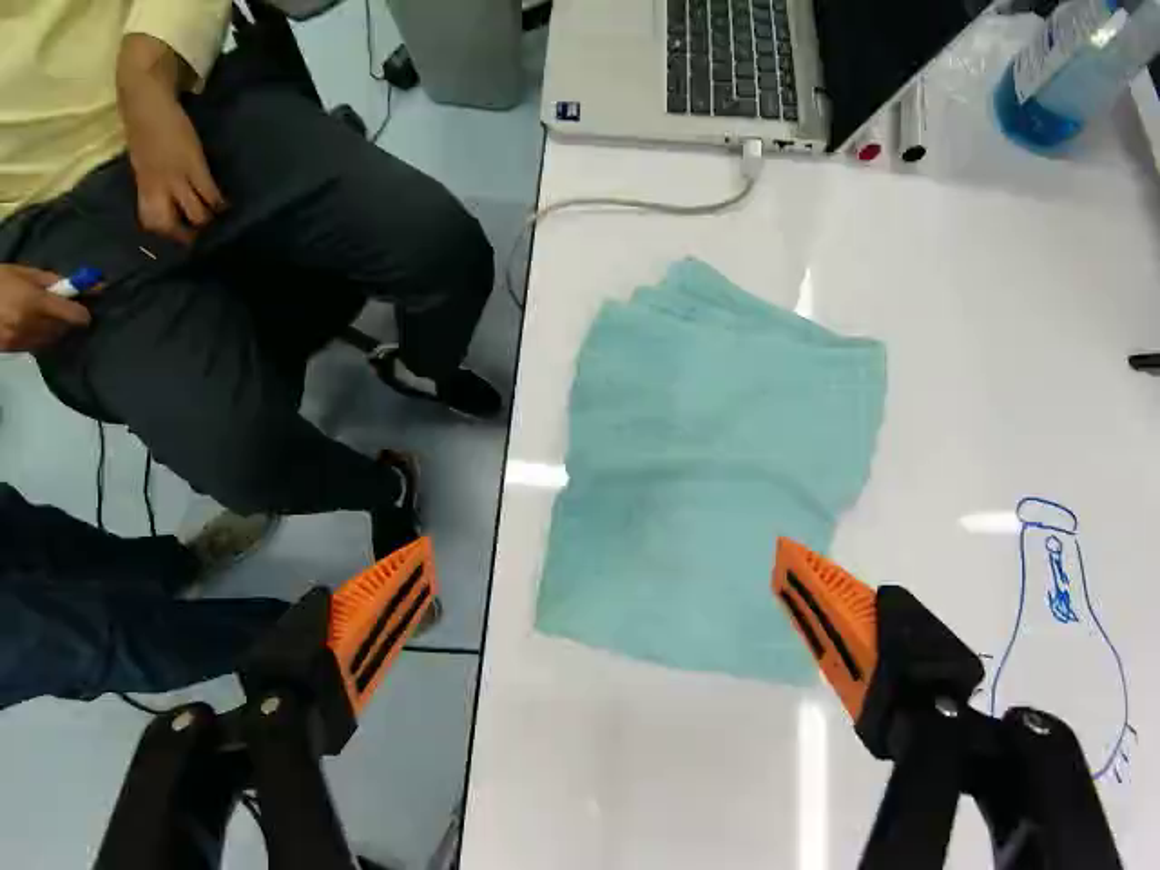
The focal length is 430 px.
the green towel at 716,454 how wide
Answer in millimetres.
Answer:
173 mm
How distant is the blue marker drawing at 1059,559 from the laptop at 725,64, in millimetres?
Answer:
434 mm
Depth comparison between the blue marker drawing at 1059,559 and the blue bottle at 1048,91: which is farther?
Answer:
the blue bottle
